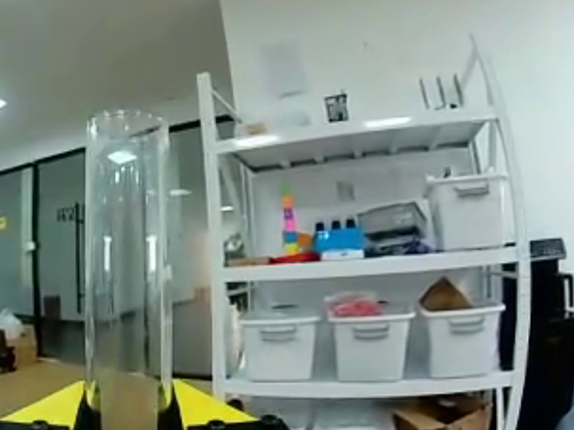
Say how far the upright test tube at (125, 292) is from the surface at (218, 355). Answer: 1.40 m
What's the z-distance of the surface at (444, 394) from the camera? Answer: 1.43 m
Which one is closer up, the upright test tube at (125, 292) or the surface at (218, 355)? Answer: the upright test tube at (125, 292)
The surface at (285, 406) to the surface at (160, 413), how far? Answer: 1.67 m
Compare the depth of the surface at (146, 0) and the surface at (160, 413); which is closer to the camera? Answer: the surface at (160, 413)
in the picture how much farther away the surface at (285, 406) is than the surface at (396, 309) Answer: 0.21 m
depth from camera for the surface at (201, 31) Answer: 2.64 m
